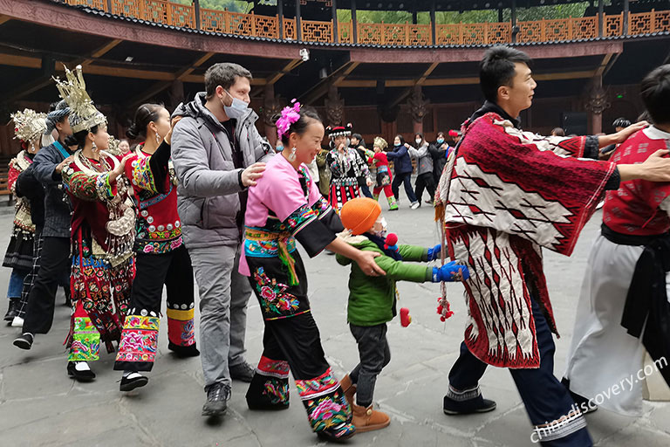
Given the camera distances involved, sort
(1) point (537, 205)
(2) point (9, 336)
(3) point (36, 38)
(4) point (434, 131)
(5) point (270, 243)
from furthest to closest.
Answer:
(4) point (434, 131)
(3) point (36, 38)
(2) point (9, 336)
(5) point (270, 243)
(1) point (537, 205)

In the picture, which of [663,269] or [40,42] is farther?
[40,42]

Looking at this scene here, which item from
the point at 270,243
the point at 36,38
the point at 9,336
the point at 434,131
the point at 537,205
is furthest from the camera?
the point at 434,131

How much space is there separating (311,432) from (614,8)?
72.7ft

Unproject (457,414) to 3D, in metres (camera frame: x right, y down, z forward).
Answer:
(0.59, 0.92, 2.56)

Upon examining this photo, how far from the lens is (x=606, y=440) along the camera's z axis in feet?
7.52

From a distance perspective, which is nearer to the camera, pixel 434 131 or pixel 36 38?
pixel 36 38

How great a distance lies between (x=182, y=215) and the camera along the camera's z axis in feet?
9.05

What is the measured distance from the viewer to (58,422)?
107 inches

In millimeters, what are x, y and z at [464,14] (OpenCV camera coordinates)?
(8236, -13284, 33625)

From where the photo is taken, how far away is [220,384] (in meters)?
2.65

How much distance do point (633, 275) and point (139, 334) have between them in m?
2.56

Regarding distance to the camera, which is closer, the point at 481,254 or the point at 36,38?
the point at 481,254

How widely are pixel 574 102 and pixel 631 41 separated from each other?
11.3ft

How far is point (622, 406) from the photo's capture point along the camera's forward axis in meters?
2.25

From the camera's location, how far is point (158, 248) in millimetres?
3168

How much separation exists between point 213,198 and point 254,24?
43.2 feet

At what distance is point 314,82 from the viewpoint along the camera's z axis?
17.5 metres

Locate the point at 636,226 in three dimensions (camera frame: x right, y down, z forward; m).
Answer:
(1.25, 0.01, 2.19)

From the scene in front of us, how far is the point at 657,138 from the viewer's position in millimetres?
2104

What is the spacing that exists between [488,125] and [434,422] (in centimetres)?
141

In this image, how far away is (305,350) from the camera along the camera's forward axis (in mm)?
2426

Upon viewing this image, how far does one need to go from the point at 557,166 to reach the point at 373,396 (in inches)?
61.7
